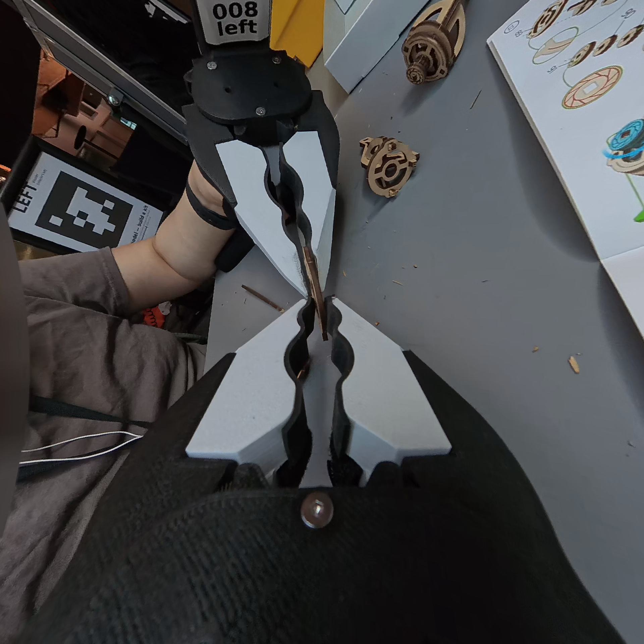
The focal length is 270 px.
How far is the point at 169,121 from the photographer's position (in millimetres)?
623

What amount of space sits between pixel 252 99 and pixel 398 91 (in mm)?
115

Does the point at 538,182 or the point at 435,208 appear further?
the point at 435,208

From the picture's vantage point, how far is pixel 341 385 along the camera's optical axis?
82 mm

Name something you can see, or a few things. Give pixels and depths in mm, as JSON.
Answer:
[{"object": "larger barrel-like wooden assembly", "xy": [432, 45], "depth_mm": 156}]

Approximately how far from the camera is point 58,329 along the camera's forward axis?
1.066 feet

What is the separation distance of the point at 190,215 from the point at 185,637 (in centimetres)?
34.8

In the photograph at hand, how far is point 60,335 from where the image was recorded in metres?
0.32

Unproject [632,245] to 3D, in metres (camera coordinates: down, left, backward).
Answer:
(-0.023, -0.094, -0.082)

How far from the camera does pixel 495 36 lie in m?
0.15

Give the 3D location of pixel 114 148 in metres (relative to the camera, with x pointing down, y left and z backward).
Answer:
(-3.008, 3.582, -4.673)

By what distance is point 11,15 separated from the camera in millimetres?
3162

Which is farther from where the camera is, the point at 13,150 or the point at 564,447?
the point at 13,150

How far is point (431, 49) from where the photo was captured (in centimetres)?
16.0

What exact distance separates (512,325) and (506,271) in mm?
23

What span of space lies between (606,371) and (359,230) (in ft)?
0.48

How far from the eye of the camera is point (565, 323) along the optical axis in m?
0.09

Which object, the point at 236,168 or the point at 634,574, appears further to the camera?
the point at 236,168
